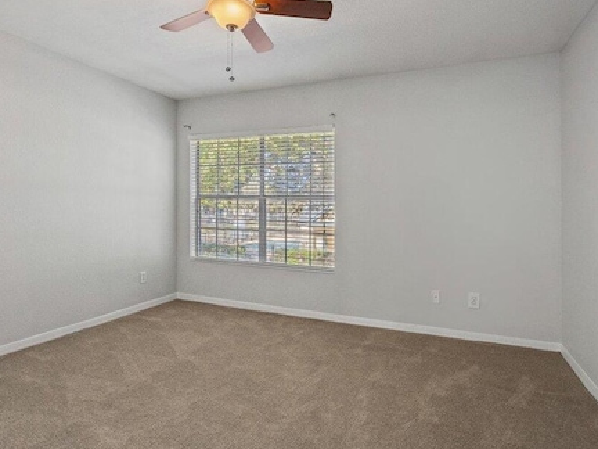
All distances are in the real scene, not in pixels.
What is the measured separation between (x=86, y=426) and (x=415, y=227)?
301cm

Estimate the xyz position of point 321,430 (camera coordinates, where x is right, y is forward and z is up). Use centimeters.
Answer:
(13, 213, -115)

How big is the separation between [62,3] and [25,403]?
2670mm

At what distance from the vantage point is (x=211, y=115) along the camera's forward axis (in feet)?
15.5

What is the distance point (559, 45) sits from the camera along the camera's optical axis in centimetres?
298

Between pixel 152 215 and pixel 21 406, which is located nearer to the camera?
pixel 21 406

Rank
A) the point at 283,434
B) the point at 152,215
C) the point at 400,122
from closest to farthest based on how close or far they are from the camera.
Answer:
the point at 283,434 < the point at 400,122 < the point at 152,215

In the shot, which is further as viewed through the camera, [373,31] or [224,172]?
[224,172]

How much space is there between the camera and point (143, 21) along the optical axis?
9.19 ft

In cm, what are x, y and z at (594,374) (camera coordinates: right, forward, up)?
(200, 245, -101)

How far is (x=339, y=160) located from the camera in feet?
13.1

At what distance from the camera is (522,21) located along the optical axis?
2.60 metres

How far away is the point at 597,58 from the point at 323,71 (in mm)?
2291

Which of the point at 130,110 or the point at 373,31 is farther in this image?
the point at 130,110

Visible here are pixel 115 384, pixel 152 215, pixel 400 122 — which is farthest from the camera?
pixel 152 215

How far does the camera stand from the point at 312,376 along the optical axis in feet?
9.18

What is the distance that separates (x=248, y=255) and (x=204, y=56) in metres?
2.29

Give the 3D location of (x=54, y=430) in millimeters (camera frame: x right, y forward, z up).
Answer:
(-1349, 2171, -1133)

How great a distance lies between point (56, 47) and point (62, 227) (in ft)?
5.45

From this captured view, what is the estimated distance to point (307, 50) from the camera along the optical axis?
323 cm

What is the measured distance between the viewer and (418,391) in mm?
2534

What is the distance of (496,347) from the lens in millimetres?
3296

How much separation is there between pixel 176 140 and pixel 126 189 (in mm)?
1013
